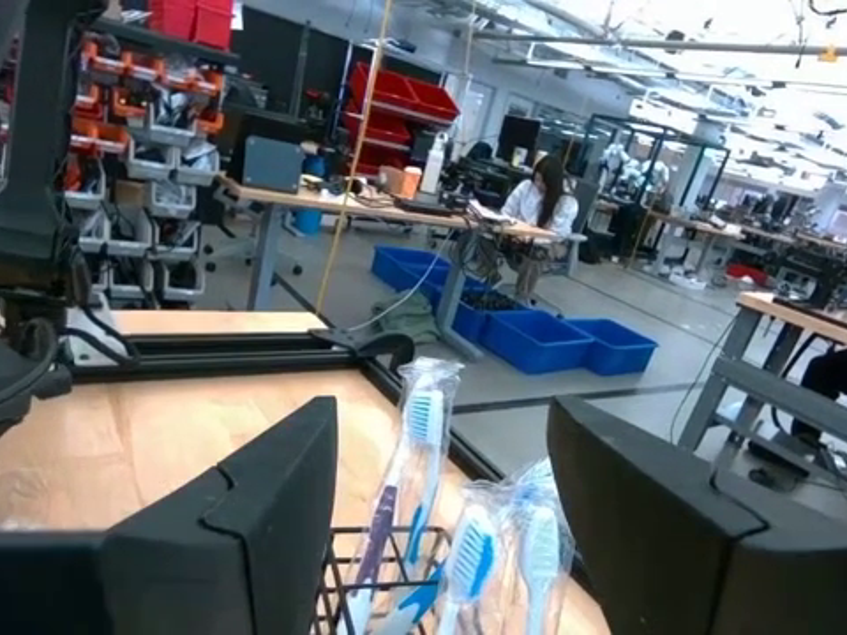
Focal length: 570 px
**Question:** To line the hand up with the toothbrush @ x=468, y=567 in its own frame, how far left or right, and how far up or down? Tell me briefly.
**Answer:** You'd move 18 mm to the right and 97 mm down.

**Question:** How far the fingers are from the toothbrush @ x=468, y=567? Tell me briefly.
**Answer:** approx 116 mm

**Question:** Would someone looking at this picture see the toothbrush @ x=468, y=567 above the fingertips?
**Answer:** No.

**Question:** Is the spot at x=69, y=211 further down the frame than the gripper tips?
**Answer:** No.

